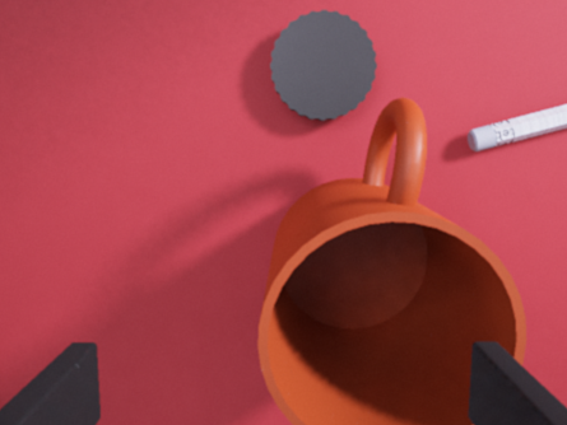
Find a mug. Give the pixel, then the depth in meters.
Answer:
(381, 306), 0.244 meters

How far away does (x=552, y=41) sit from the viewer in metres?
0.223

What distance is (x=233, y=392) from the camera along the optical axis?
259 millimetres

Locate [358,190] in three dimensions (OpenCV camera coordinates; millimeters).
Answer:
(31, -9, 190)

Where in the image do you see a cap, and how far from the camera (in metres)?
(322,65), 0.217 metres

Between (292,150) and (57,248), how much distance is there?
13.4 cm

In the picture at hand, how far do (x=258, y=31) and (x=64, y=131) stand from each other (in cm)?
11.0

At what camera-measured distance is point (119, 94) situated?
23.3cm

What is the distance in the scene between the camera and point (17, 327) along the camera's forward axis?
0.838 ft

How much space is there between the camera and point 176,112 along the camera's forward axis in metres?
0.234

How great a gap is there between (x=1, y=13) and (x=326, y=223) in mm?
198

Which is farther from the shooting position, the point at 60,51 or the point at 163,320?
the point at 163,320

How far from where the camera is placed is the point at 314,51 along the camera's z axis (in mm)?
216

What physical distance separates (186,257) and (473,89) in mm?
168

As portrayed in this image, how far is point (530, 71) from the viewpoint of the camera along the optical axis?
0.742 feet

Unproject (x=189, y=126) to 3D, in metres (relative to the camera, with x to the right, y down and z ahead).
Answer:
(-0.047, -0.043, 0.235)

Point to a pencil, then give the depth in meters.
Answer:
(542, 122), 0.220 meters

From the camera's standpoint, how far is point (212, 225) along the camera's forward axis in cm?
24.3
